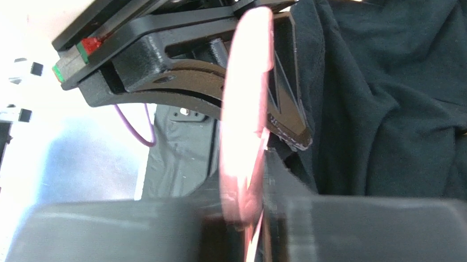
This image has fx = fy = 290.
If the end effector travels 10cm straight along where it's pointed, does it stop short of the t-shirt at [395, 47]? (Y/N) Y.
How big is the sideways gap from the hand to the t-shirt, and which way? Right by 14.2cm.
